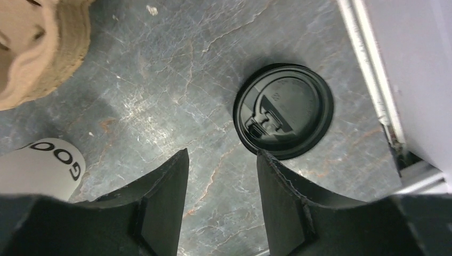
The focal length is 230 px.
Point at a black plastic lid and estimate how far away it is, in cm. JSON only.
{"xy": [283, 105], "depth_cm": 22.0}
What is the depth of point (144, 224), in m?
0.066
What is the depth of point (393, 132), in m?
0.320
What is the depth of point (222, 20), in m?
0.211
